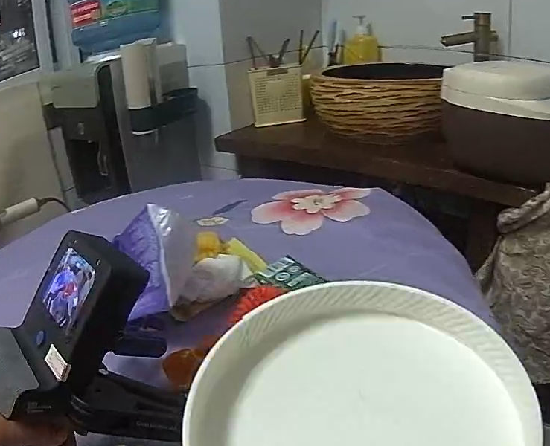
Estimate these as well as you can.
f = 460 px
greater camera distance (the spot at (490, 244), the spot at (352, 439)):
the spot at (490, 244)
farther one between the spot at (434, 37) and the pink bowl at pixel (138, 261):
no pink bowl visible
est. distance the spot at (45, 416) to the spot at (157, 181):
42.8 in
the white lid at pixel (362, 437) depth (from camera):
2.8 in
